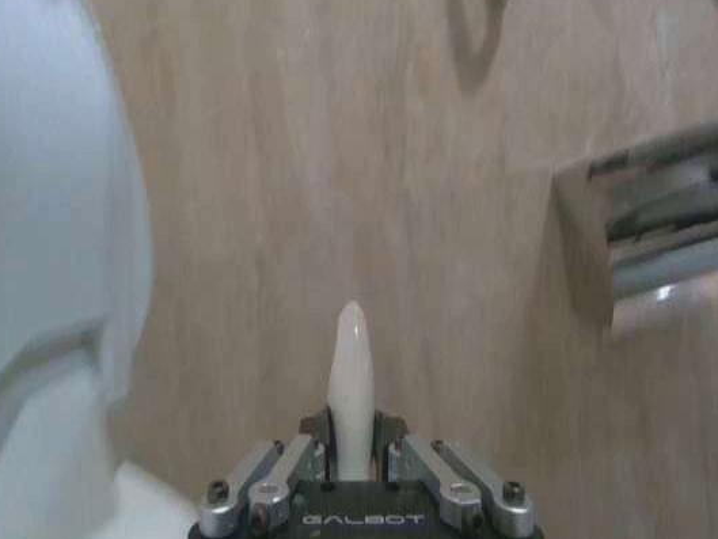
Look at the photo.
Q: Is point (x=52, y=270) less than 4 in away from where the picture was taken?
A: No
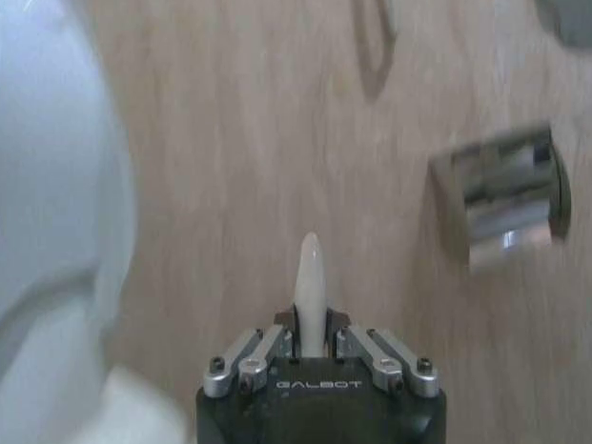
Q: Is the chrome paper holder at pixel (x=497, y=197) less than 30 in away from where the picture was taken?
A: Yes
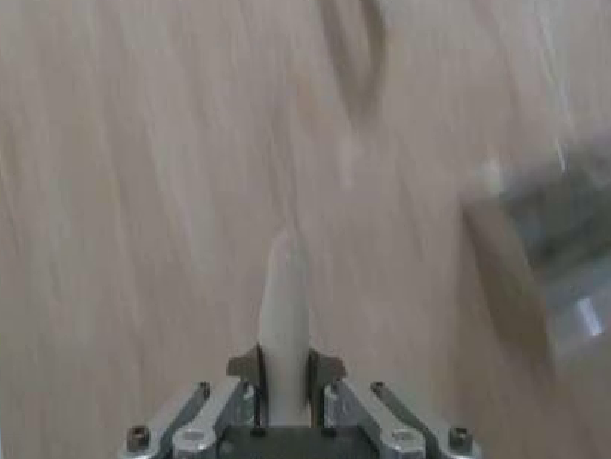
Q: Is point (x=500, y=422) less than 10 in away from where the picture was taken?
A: No
